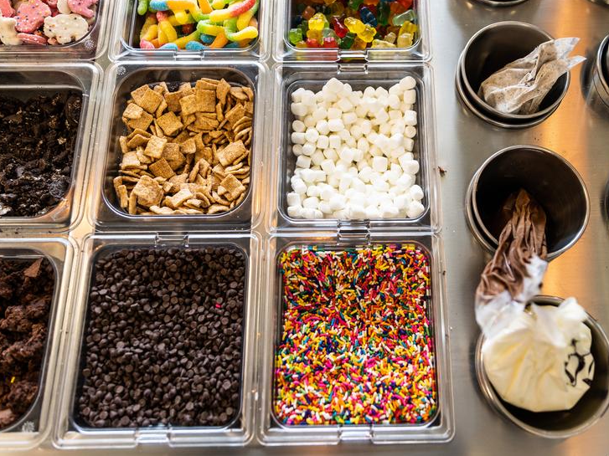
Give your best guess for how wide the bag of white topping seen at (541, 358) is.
I'd say 9.4 centimetres.
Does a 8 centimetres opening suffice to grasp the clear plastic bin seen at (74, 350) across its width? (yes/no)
No.
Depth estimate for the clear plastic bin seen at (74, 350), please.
Around 57.4 centimetres.
